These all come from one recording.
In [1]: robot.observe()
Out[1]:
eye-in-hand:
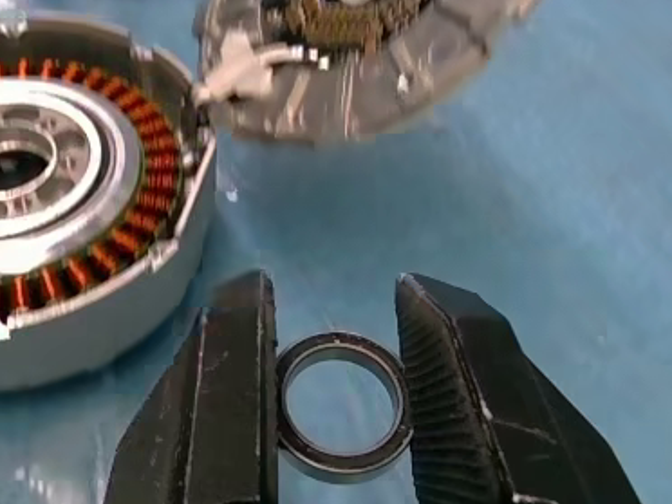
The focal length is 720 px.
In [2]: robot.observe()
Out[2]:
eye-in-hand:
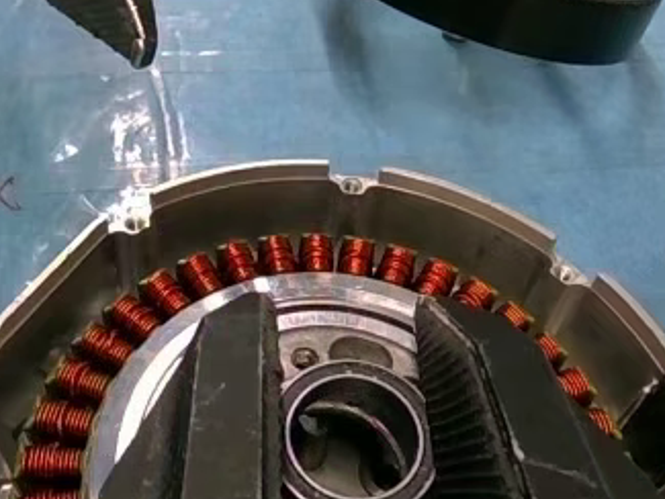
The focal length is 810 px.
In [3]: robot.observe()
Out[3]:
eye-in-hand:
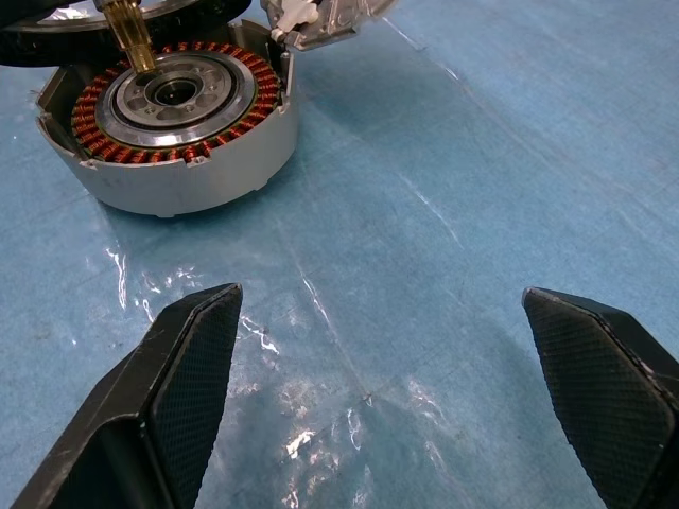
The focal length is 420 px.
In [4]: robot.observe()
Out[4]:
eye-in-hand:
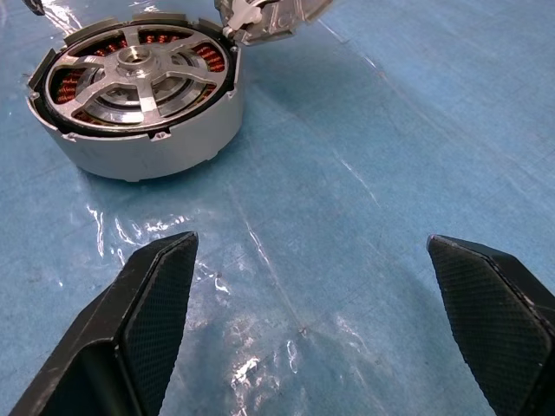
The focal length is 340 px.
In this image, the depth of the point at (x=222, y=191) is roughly 15.7cm.
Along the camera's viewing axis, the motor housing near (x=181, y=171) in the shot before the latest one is 13.3cm out.
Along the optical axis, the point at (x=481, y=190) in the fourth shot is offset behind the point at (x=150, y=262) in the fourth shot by 8.1cm.
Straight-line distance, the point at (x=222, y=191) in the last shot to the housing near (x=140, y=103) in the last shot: 5.1cm.
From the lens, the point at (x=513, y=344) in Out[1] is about 8.4cm away.
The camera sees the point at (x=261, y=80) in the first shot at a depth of 15.5cm.
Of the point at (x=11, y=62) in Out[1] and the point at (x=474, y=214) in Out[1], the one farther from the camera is the point at (x=474, y=214) in Out[1].
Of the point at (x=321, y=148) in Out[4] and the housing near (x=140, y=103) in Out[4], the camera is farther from the point at (x=321, y=148) in Out[4].
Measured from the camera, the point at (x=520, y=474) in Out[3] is 11.2cm away.
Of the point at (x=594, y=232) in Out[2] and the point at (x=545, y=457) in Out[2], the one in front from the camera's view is the point at (x=545, y=457) in Out[2].
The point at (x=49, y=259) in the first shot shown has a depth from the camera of 13.9cm.
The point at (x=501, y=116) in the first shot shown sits 23.1cm from the camera.
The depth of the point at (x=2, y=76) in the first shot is 17.1cm.
